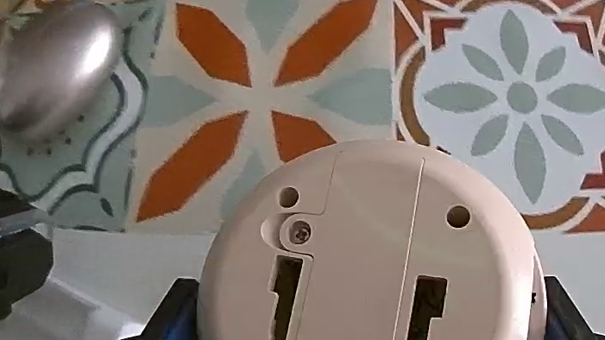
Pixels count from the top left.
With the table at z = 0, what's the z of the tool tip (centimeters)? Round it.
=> 3 centimetres.
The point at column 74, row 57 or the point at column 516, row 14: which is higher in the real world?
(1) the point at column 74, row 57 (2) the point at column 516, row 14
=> (1)
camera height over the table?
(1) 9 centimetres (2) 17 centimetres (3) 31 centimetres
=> (2)
